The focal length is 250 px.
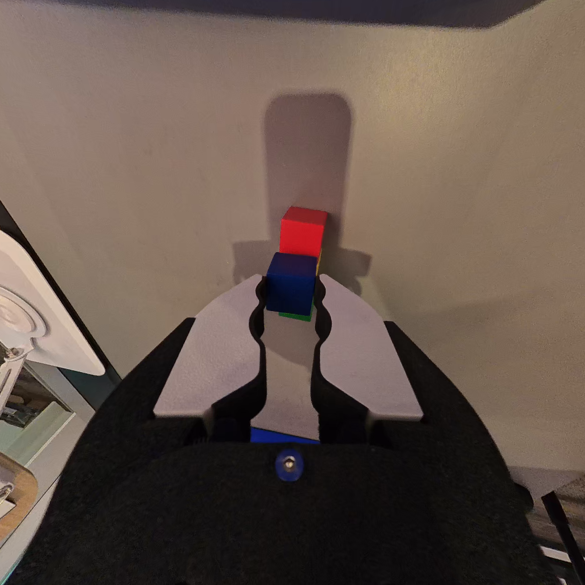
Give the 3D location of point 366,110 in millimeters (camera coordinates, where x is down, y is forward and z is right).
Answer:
(-94, 126, 38)

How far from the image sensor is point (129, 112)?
0.149 m

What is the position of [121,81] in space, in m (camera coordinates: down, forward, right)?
(-0.120, 0.140, -0.098)

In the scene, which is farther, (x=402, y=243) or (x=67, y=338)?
(x=67, y=338)

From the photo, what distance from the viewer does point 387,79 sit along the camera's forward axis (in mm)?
118

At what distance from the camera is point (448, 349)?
0.205 metres

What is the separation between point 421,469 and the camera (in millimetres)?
49

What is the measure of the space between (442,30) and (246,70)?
3.55 inches

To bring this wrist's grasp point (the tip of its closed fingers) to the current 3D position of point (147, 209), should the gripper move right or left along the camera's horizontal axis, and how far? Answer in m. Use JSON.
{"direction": "left", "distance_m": 0.108}

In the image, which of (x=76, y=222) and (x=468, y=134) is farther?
(x=76, y=222)

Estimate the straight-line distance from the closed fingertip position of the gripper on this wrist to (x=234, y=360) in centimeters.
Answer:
7.6

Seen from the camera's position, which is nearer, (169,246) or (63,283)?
(169,246)

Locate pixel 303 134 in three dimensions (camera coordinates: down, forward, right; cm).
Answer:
(-8.9, 13.8, 0.6)

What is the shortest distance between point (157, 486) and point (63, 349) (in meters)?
0.406

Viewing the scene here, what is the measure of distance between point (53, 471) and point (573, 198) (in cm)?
384.9

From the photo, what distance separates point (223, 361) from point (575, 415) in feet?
1.046

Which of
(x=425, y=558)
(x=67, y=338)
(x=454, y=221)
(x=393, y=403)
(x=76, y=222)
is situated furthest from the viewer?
(x=67, y=338)

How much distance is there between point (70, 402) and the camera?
455mm

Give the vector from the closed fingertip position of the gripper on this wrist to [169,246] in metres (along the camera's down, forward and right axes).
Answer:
(-0.030, 0.057, -0.100)

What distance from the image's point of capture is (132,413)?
0.062 meters

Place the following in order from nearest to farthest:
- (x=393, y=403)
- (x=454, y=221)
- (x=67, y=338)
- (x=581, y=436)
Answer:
(x=393, y=403)
(x=454, y=221)
(x=581, y=436)
(x=67, y=338)

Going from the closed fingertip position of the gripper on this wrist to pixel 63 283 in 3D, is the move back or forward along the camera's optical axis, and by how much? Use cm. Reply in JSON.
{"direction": "forward", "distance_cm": 11.2}

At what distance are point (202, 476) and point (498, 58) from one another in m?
0.184

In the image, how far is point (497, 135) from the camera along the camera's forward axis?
12.1 cm

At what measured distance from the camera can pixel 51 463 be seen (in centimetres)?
238.7

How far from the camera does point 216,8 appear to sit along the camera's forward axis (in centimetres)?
11.5

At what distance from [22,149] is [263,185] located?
180mm
